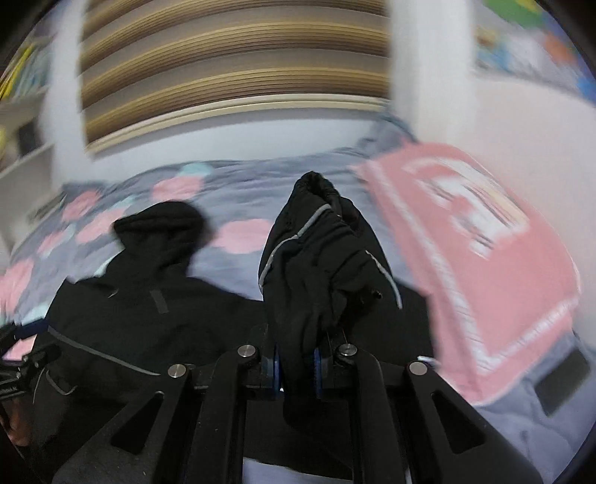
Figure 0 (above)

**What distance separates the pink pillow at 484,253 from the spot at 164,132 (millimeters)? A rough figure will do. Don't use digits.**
one thousand eighty-eight millimetres

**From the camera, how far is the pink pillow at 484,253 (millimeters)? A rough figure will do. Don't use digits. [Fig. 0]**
two hundred eighty-nine millimetres

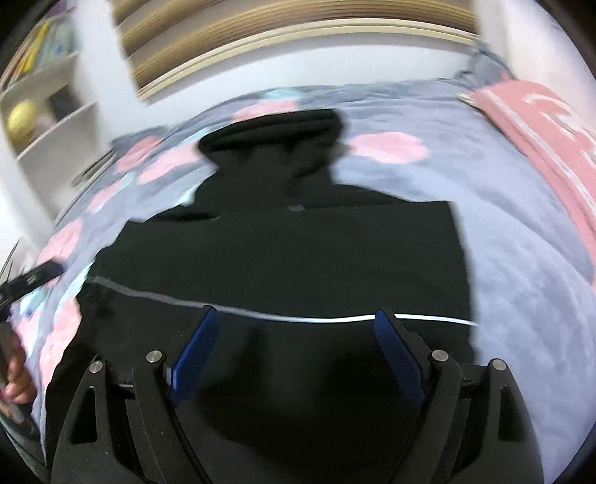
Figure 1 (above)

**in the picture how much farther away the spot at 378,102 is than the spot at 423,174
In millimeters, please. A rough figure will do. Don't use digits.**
two hundred fourteen millimetres

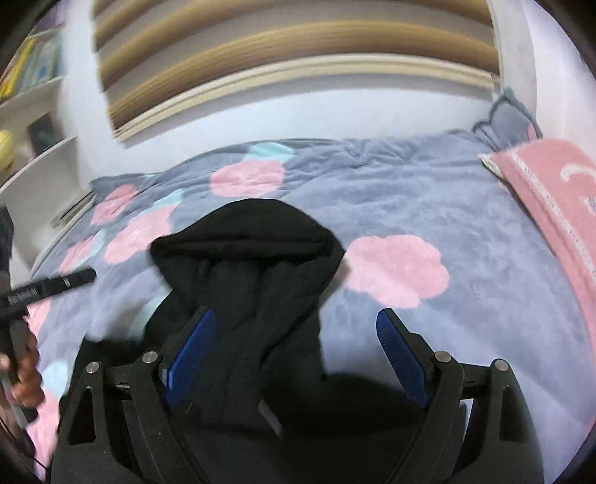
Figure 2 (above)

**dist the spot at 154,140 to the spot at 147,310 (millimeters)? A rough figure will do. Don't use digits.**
six hundred seventy-two millimetres

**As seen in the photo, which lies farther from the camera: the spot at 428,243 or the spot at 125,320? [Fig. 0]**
the spot at 428,243

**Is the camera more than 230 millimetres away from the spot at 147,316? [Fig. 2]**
yes

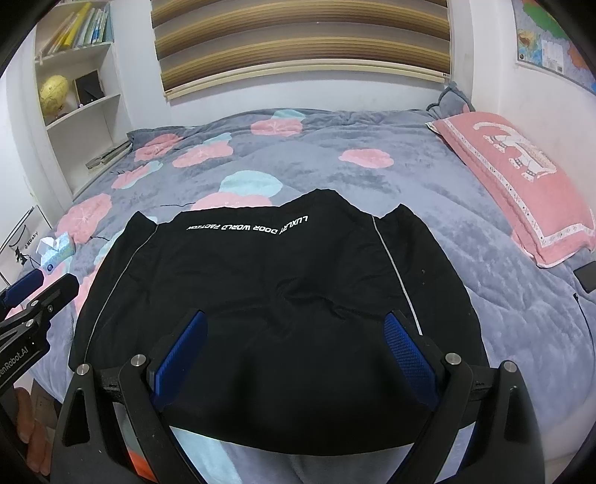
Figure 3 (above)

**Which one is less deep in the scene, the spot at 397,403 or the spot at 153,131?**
the spot at 397,403

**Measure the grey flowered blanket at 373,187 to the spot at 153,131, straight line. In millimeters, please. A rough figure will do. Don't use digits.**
one thousand one hundred sixty-five millimetres

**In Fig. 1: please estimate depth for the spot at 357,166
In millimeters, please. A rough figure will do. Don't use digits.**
three hundred forty-one millimetres

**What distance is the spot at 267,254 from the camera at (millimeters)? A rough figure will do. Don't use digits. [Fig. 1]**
two hundred fifteen millimetres

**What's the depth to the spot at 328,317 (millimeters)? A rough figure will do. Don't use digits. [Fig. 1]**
one hundred sixty-three millimetres

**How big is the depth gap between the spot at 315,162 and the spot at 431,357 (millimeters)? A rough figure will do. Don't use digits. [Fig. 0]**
five hundred twenty-one millimetres

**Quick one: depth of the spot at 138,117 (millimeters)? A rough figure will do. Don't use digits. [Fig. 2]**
five hundred sixty-five millimetres

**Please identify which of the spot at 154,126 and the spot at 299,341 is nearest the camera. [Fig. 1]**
the spot at 299,341

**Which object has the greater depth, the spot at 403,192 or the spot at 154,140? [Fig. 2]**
the spot at 154,140

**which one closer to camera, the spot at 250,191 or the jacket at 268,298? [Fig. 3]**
the jacket at 268,298

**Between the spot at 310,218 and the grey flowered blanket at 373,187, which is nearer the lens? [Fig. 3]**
the spot at 310,218

